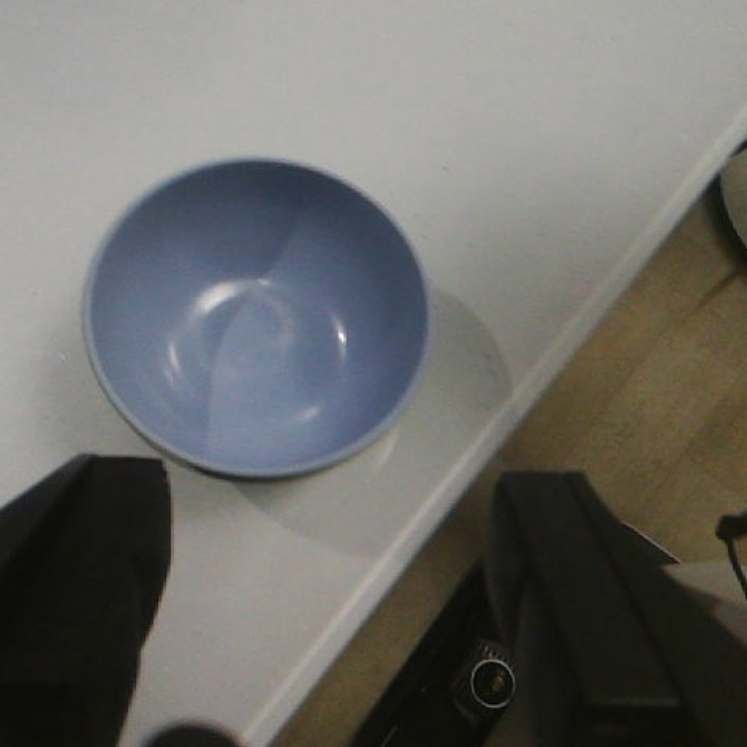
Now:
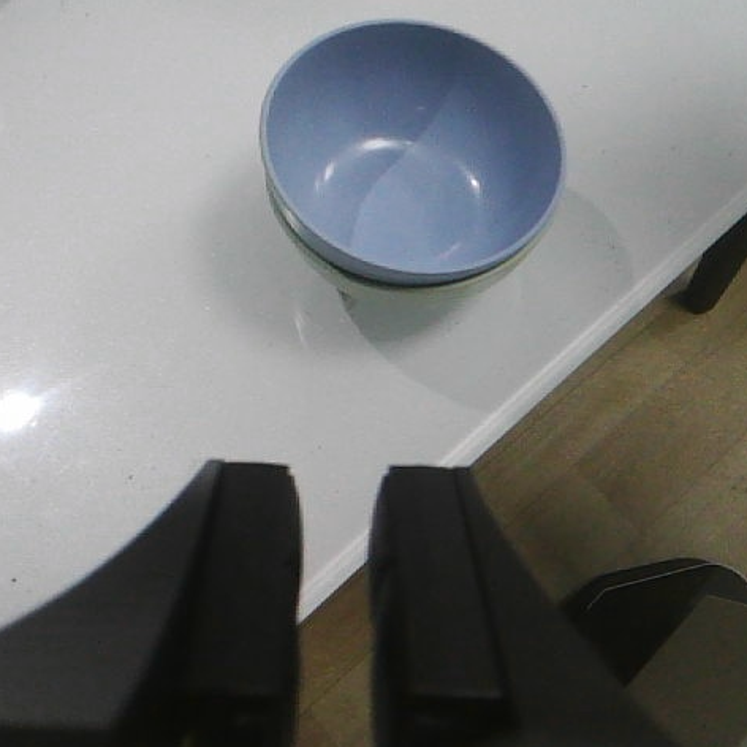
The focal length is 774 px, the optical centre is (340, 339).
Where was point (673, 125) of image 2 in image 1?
[533, 210]
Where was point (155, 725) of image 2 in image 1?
on the gripper
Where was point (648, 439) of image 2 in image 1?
hidden
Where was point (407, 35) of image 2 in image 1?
[243, 173]
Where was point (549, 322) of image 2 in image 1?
[431, 452]
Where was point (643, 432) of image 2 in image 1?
hidden
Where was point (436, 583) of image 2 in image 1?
on the gripper
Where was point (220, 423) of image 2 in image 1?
hidden
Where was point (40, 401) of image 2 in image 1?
out of view
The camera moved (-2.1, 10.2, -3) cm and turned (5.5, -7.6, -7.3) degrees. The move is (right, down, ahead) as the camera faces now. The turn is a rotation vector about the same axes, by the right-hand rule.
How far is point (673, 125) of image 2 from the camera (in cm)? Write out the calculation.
Match in image 1: (533, 210)
Lens distortion: small
Corrected for the turn = (533, 210) rotated by (-5.5, 7.6, 7.3) degrees = (655, 314)
Parallax in y = 314 − 125 = 189 px
Pixels from centre = 314 − 339 = -25 px
Depth = (focal length × move down − pixels from centre × move ahead) ÷ parallax = (774 × 10.2 − (-25) × (-3)) ÷ 189 = (7894.8 − 75) ÷ 189 = 7819.8 ÷ 189 = 41.4 cm
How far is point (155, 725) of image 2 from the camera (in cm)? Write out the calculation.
Match in image 1: it moves with the camera, so can't triangulate
Depth by eye ≈ 6.9 cm
